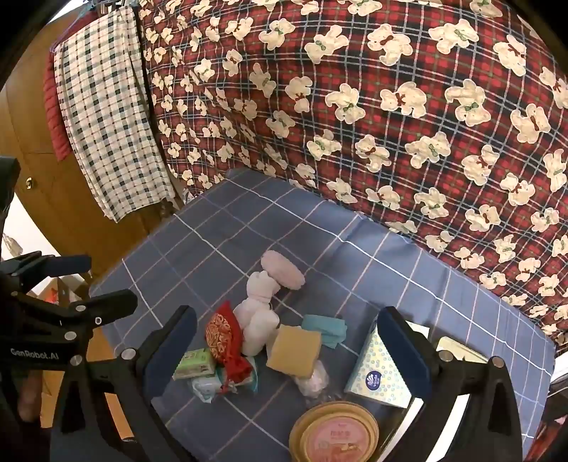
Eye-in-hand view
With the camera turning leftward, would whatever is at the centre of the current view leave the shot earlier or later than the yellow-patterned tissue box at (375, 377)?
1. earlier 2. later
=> 2
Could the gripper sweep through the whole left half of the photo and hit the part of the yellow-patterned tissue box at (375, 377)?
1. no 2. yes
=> 1
